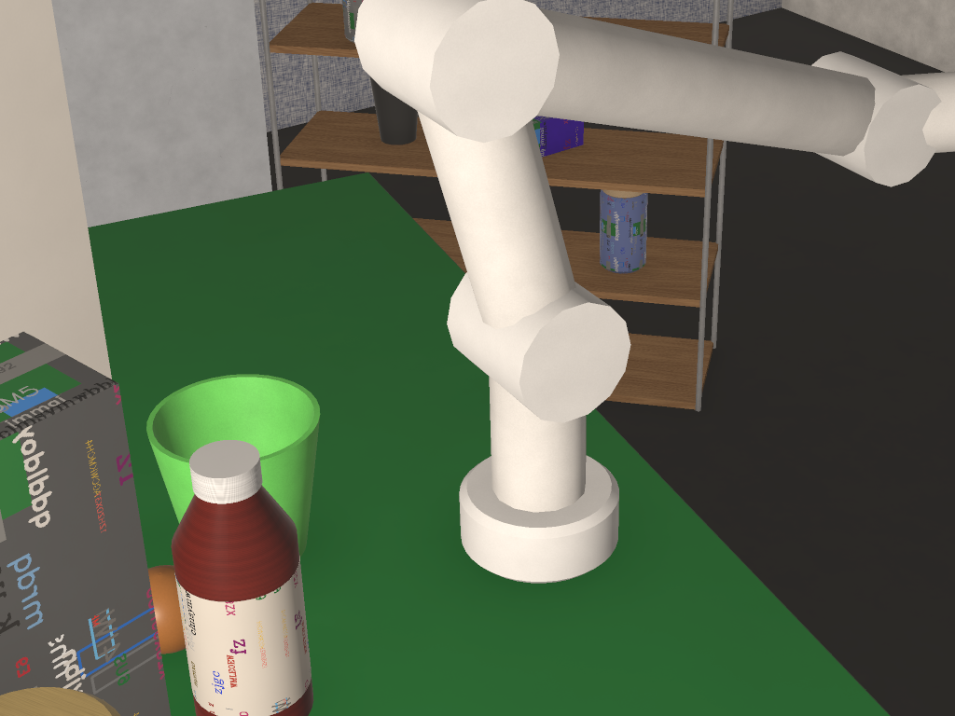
Q1. Need to know if the bottle located at <241, 590> is further from the camera than the point at <145, 227>.
A1. no

Q2. Let me know the depth of the point at <592, 392>. Tell me briefly.
A2. Around 2.7 feet.

Q3. Compute the norm of the vector from the point at <550, 141> to the bottle located at <241, 590>. Answer in a sentence.
A3. I get 6.3 feet.

